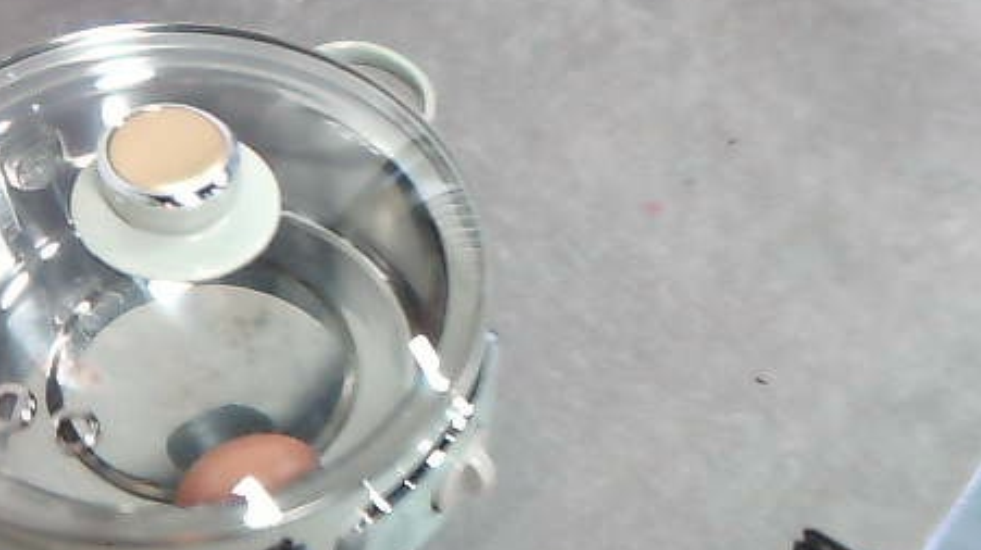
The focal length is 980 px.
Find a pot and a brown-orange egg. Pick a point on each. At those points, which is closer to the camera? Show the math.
Pot: at (153, 259), depth ≈ 34.3 cm
Brown-orange egg: at (275, 459), depth ≈ 39.7 cm
Comparison: 34.3 < 39.7
Closer: pot
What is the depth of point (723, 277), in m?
0.61
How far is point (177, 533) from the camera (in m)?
0.33
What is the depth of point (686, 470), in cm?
54.1
